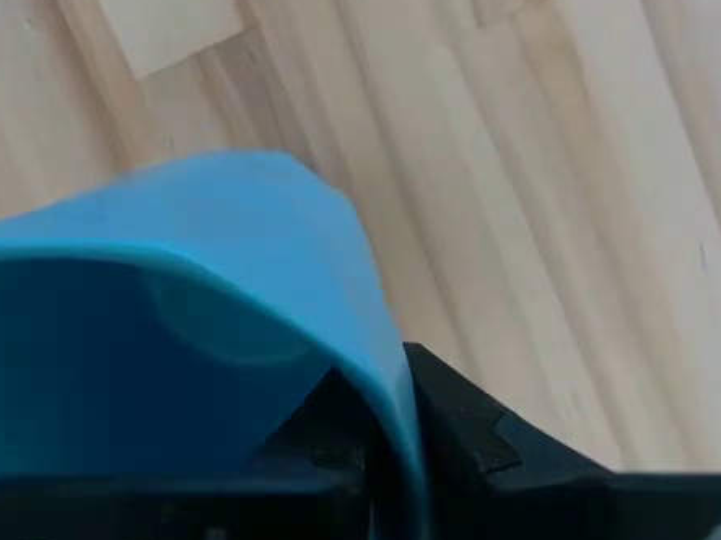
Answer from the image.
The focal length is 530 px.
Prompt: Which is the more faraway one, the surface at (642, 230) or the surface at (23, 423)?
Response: The surface at (642, 230)

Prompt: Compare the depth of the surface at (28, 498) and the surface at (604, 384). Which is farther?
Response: The surface at (604, 384)

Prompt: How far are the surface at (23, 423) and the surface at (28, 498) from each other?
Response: ~0.089 metres

